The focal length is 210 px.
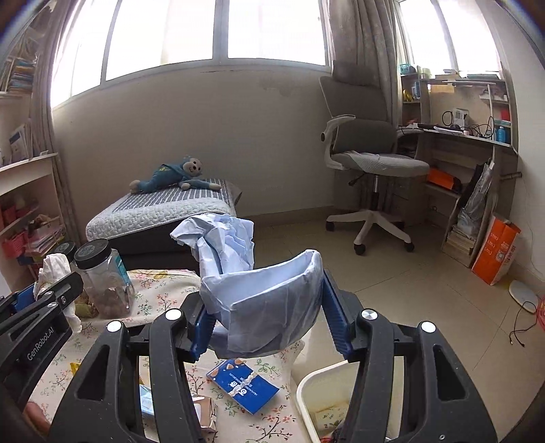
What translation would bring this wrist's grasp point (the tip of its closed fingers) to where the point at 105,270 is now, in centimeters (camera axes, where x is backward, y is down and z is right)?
(-17.2, 5.5, -32.2)

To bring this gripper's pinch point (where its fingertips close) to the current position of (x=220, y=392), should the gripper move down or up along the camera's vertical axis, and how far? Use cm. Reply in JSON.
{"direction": "down", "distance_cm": 20.8}

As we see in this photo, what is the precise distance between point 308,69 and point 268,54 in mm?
273

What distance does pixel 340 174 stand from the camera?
4.386 feet

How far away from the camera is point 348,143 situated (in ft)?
3.596

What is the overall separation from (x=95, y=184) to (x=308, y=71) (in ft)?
5.014

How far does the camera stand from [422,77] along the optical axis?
996 millimetres

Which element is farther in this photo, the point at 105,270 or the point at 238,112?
the point at 238,112

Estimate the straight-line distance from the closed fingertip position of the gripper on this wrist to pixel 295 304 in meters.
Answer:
0.046

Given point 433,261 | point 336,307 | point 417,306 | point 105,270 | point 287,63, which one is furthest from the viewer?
point 287,63

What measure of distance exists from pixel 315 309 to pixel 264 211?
4.178 feet

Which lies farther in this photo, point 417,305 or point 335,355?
point 417,305

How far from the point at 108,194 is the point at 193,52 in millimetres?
1013

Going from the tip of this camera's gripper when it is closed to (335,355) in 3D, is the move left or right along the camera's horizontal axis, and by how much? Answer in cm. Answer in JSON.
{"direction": "right", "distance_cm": 18.5}

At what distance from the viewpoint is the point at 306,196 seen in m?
1.405

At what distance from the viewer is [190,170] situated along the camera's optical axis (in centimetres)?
88.3

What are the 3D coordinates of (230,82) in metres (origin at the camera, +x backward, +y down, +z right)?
(-1.003, -0.807, -0.245)

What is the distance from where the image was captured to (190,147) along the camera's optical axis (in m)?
1.080

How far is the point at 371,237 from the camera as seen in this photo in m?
1.179

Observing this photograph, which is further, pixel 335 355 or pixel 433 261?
pixel 433 261

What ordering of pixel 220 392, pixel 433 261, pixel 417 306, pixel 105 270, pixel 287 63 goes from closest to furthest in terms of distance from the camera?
pixel 220 392 < pixel 105 270 < pixel 417 306 < pixel 433 261 < pixel 287 63

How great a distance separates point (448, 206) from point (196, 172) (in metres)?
1.699

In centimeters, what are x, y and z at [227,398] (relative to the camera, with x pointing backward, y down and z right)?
(-21.5, 24.8, -6.4)

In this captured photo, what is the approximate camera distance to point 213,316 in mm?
83

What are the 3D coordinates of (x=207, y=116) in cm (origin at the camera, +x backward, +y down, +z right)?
(-104.3, -60.0, -36.9)

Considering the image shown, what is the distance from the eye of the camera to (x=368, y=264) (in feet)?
3.055

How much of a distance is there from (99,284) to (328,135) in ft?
3.952
